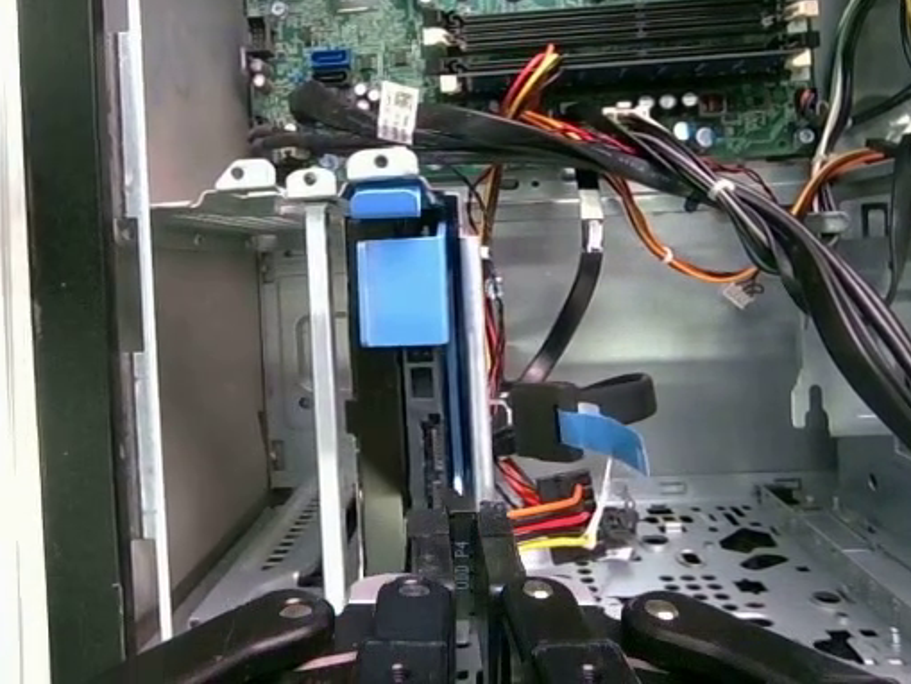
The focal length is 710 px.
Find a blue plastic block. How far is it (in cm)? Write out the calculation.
Position in the image: (403, 273)
Endpoints: (400, 239), (407, 346)
Span in pixels = √((407 − 400)² + (346 − 239)²) = 107 px
Actual span ≈ 2.6 cm
Depth = focal length × actual span ÷ span in pixels = 710 × 2.6 ÷ 107 = 17.3 cm
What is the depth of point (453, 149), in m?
0.246
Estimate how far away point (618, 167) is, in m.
0.249
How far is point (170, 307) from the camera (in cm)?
23.1
